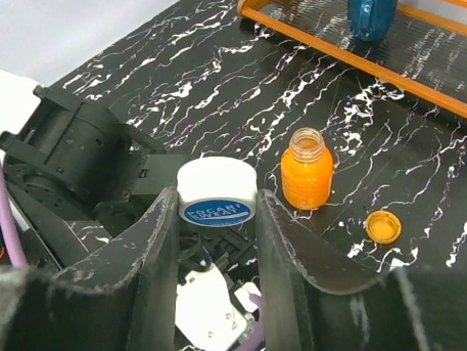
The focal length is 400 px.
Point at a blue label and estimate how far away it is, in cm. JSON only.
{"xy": [211, 212], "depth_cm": 14.3}
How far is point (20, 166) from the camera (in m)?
0.271
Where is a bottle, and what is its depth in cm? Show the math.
Location: (308, 165)
Opposite edges: (281, 168), (332, 168)
Span in the image = 332 - 281 = 51 px
Real span ~ 6.1 cm
Distance from the camera = focal length * real span / span in the image = 400 * 6.1 / 51 = 47.8 cm
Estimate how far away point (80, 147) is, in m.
0.285
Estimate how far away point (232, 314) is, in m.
0.329
